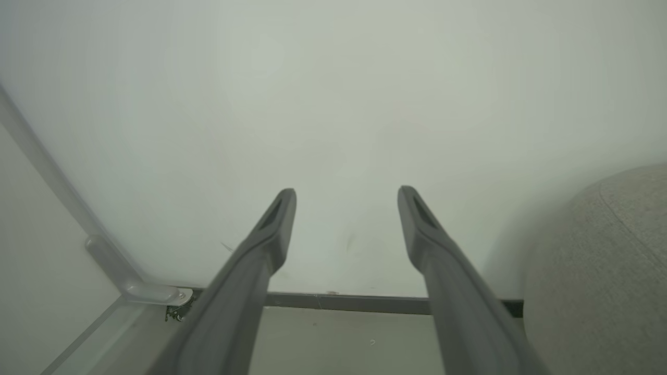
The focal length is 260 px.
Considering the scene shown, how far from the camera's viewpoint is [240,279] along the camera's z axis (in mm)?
71

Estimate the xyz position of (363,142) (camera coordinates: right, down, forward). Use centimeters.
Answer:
(4.2, -5.9, 35.3)

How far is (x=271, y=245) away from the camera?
85 mm

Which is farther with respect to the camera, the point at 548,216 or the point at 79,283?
the point at 79,283

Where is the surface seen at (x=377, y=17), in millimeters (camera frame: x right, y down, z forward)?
(47, -181, 274)

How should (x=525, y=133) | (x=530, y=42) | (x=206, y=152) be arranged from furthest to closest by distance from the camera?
(x=206, y=152)
(x=525, y=133)
(x=530, y=42)

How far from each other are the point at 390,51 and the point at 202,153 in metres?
0.328

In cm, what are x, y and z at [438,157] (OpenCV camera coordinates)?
(13.9, -3.8, 34.1)

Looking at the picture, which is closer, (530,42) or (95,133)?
(530,42)

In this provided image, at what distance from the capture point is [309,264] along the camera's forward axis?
1.691ft

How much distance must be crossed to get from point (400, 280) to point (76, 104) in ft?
2.170

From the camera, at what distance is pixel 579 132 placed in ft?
0.934

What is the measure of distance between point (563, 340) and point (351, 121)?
323 millimetres

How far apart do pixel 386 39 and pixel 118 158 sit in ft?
1.696

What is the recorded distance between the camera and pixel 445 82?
11.49 inches

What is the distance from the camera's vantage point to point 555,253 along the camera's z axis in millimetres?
263

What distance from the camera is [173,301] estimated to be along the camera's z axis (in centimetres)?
60.1

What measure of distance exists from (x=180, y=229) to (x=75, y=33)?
376mm

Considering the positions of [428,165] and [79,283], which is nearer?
[428,165]

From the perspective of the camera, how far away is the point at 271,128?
37.4 cm

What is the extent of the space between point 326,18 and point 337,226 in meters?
0.302

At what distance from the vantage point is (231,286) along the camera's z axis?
2.70 inches

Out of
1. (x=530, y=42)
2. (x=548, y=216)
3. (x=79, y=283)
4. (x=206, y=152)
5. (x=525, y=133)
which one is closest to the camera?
(x=530, y=42)
